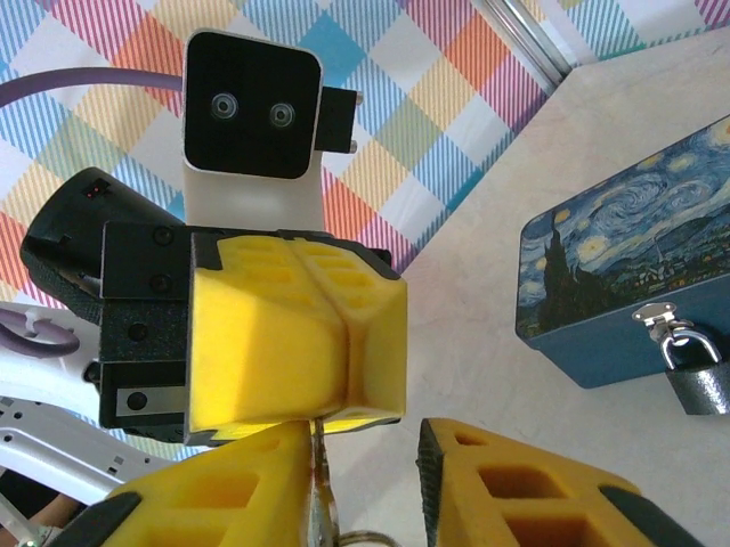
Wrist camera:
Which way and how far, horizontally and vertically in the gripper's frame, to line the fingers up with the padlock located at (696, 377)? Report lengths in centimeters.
The in-plane displacement from the gripper axis to the padlock located at (696, 377) amounts to 18.8cm right and 9.0cm down.

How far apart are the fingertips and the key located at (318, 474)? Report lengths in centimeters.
The fingertips are 1.2cm from the key located at (318, 474).

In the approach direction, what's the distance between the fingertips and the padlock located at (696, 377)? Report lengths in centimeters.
Looks like 13.2cm.

